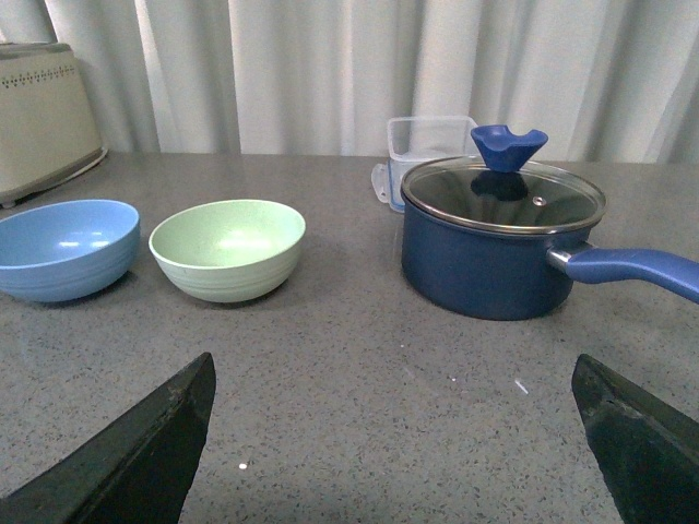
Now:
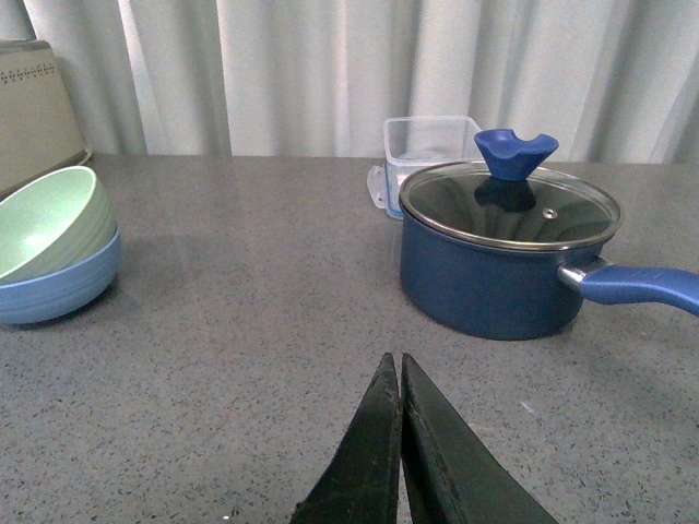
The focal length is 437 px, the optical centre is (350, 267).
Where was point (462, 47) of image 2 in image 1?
[463, 50]
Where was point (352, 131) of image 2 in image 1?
[357, 130]
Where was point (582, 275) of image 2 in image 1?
[568, 257]
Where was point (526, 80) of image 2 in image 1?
[525, 81]
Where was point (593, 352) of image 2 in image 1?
[581, 331]
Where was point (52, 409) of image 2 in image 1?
[83, 376]
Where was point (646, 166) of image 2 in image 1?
[640, 165]
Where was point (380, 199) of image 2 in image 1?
[383, 194]
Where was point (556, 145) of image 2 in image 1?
[546, 139]
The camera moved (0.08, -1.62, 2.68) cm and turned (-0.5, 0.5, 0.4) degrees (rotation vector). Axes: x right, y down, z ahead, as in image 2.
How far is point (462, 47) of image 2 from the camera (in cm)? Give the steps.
Same point in image 1: (463, 50)
Lens distortion: small
Without the rotation = (463, 50) rotated by (0.5, -0.5, -0.4) degrees = (458, 45)
Shift in x = 458 - 462 = -4 px, too small to triangulate
Estimated depth ≈ 63.4 cm
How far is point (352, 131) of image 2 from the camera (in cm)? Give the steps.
Same point in image 1: (357, 130)
Lens distortion: small
Without the rotation = (357, 130) rotated by (0.5, -0.5, -0.4) degrees = (352, 126)
Shift in y = 126 - 131 = -5 px, too small to triangulate
Estimated depth ≈ 72.0 cm
